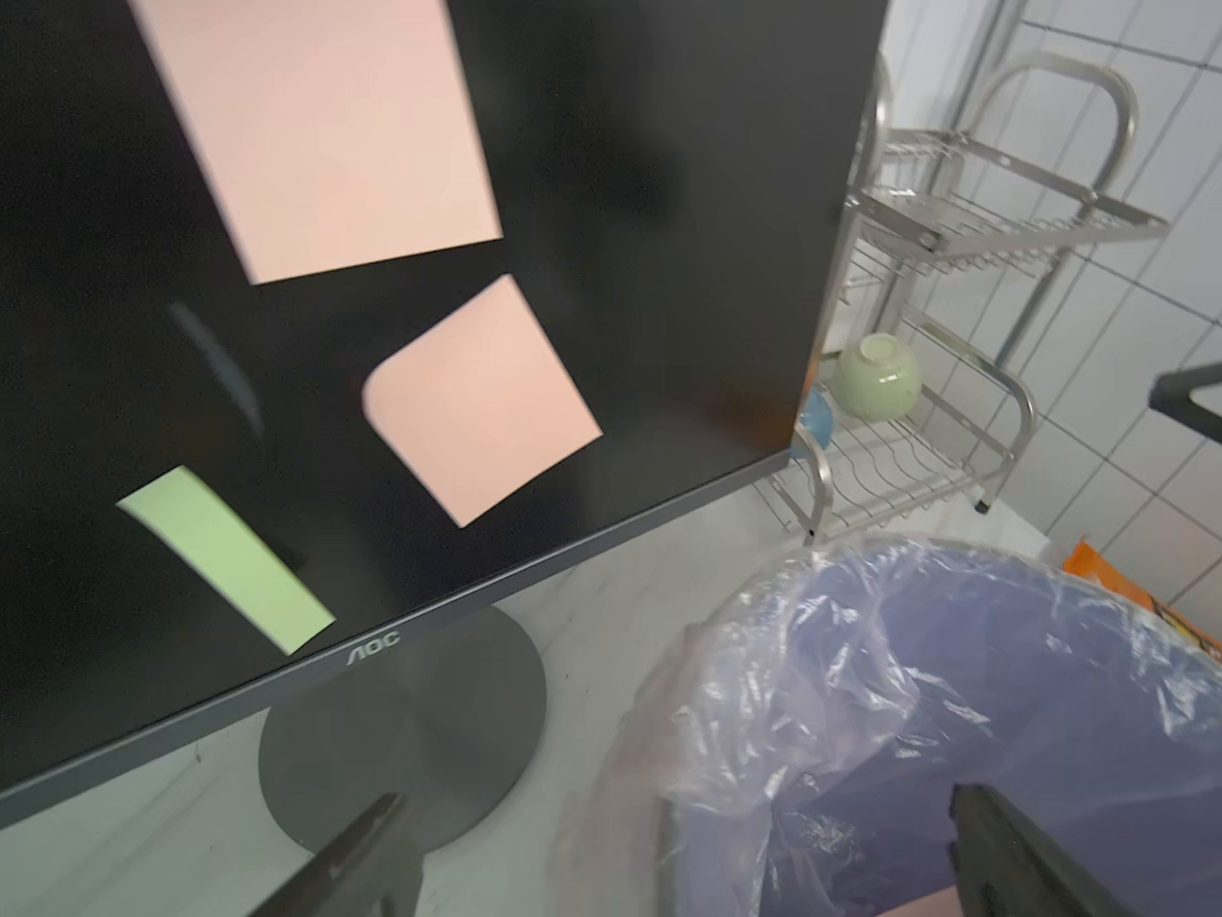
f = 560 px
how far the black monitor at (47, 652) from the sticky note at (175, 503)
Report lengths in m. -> 0.063 m.
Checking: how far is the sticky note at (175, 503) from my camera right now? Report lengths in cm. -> 19.0 cm.
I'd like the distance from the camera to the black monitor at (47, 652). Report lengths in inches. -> 7.4 in.
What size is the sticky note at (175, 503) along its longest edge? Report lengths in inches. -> 3.4 in.
